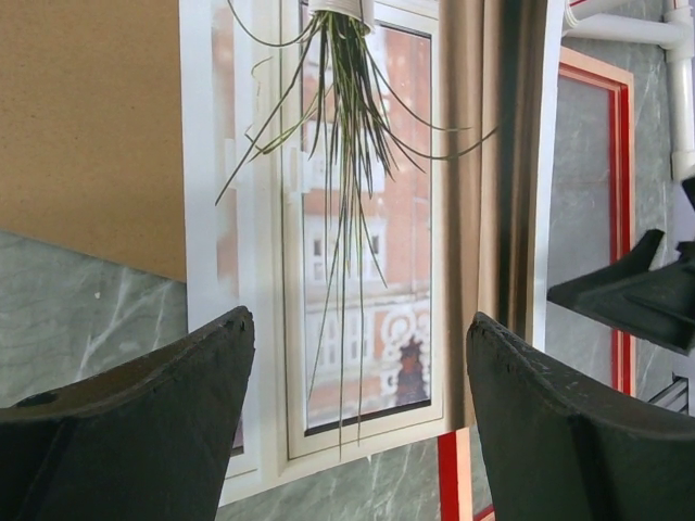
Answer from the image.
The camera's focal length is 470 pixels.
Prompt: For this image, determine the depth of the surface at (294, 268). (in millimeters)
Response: Approx. 284 mm.

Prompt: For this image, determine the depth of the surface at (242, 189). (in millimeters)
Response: Approx. 263 mm.

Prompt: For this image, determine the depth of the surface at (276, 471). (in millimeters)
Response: Approx. 286 mm.

